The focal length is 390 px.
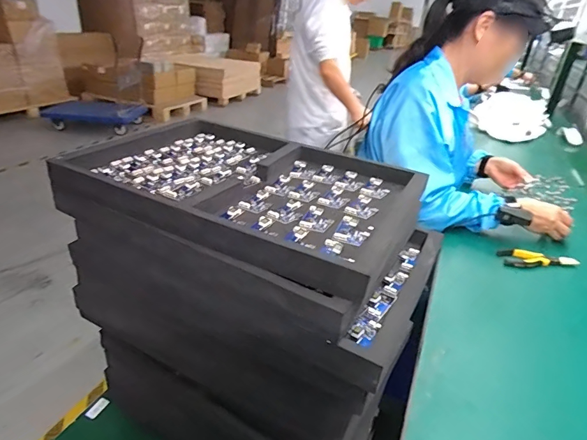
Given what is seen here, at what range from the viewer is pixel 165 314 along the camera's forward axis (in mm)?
504

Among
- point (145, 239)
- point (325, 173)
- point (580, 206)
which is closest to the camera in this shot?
point (145, 239)

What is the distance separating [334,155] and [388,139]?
34.2 cm

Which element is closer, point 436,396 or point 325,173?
point 436,396

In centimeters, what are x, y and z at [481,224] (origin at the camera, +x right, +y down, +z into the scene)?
(42.0, 0.9, 88.4)

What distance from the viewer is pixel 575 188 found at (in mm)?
1214

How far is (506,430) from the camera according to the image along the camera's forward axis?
48.5 centimetres

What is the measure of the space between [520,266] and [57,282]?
1.672 metres

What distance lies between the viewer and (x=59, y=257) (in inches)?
67.88

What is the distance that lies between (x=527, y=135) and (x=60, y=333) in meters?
1.906

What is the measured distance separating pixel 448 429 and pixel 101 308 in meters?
0.493

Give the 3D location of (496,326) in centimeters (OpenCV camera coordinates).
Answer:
(33.0, 17.3, 64.2)

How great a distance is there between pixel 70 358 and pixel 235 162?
1.150 meters

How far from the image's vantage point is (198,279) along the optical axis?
438 millimetres

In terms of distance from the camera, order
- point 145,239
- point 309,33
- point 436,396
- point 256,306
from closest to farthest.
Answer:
point 256,306
point 145,239
point 436,396
point 309,33

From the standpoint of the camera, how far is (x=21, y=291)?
60.71 inches

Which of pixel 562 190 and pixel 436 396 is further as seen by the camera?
pixel 562 190

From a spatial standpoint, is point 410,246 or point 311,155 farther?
point 311,155

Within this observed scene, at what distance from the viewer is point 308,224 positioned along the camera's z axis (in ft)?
1.494

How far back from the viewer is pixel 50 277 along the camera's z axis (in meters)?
1.629

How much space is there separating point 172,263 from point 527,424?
0.479 metres

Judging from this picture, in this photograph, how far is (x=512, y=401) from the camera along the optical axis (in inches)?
20.46

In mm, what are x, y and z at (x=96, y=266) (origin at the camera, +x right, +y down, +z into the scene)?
(-266, 62, 524)
